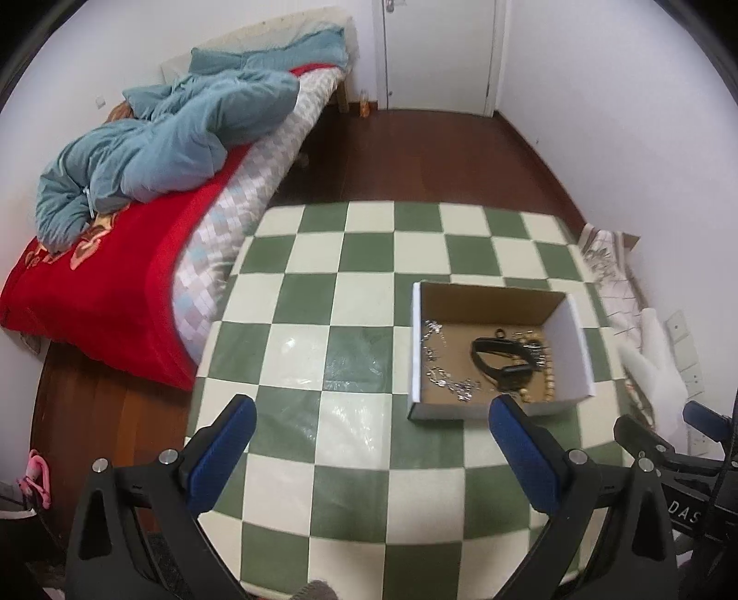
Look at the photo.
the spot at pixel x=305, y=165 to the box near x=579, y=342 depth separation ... 111.0 cm
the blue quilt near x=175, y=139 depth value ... 35.7 cm
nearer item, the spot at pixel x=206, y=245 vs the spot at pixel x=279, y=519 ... the spot at pixel x=279, y=519
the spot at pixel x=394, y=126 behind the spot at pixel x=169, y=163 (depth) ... 122.3 cm
